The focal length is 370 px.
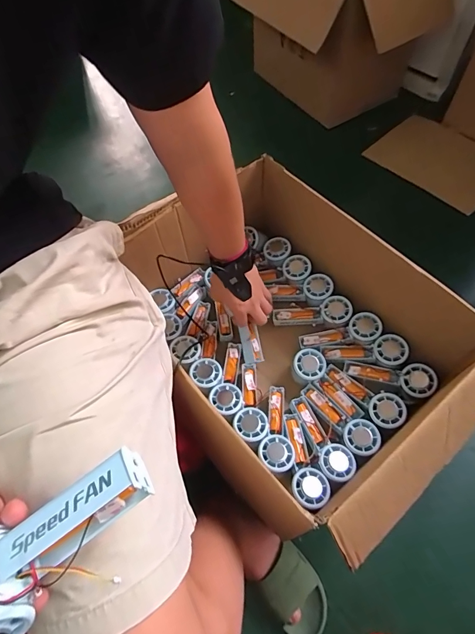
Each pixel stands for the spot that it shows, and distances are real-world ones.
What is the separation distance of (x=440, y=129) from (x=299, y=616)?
1526 millimetres

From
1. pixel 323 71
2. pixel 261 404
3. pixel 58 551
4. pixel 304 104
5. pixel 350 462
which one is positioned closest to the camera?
pixel 58 551

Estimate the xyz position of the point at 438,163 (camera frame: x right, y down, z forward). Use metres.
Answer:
(0.696, -0.531, 1.286)

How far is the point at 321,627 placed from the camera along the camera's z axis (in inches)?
26.08

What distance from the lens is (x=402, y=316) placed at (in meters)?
0.637

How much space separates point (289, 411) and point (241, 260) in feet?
0.939

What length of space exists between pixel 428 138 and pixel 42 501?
5.117 ft

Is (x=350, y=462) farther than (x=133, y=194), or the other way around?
(x=133, y=194)

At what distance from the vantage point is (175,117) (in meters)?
0.370

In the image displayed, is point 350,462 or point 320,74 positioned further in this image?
point 320,74

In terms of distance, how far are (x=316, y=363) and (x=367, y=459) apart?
0.176m

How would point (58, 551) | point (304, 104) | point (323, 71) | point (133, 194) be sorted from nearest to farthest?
point (58, 551) → point (133, 194) → point (323, 71) → point (304, 104)

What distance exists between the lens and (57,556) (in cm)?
23.8

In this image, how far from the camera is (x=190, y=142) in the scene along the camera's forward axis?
0.391 m

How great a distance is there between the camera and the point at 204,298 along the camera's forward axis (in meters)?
0.778

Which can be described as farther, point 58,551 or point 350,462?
point 350,462

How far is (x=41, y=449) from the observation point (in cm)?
28.3

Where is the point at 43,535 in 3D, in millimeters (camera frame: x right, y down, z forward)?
(-119, 134, 228)

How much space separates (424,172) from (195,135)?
119.8 centimetres

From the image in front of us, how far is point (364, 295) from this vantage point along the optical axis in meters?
0.687

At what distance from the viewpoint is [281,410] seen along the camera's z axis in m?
0.650

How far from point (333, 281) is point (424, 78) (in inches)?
47.13

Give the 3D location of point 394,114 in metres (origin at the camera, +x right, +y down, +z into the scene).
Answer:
(0.640, -0.821, 1.509)
